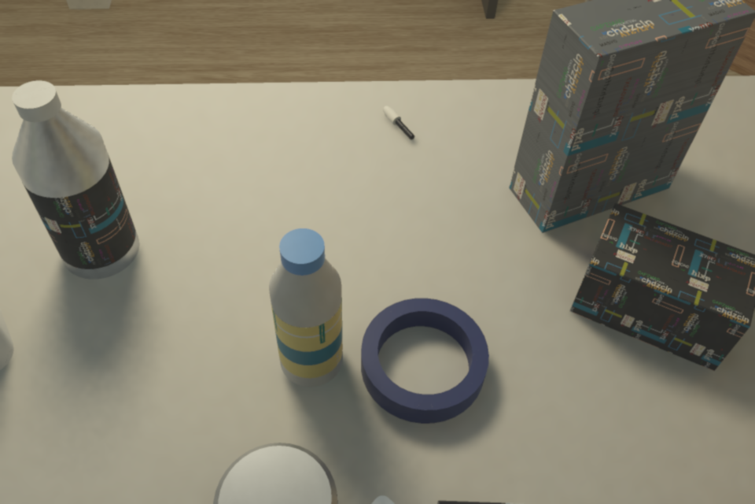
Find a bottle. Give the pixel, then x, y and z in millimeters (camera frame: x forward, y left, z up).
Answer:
[72,185], at (563, 232, 51)

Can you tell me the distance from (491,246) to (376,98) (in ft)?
0.752

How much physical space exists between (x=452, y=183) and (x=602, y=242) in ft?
0.598

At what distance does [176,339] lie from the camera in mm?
619

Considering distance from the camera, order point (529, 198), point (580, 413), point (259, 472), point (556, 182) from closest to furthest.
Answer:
point (259, 472) < point (580, 413) < point (556, 182) < point (529, 198)

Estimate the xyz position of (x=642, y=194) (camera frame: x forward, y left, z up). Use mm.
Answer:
(725, -260, 57)

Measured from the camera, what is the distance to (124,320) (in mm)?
629

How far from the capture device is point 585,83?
22.20 inches

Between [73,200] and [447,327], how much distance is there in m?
0.317

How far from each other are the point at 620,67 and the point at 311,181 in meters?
0.312

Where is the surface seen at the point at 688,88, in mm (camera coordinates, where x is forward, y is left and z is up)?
(618, -260, 136)

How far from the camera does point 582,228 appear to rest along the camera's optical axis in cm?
70.5

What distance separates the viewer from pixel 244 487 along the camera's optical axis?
0.509 metres

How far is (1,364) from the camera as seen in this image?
59.4 cm

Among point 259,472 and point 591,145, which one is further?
point 591,145

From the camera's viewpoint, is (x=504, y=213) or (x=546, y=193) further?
(x=504, y=213)

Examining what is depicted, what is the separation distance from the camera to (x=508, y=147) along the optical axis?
0.770 metres

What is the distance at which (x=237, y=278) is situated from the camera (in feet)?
2.162
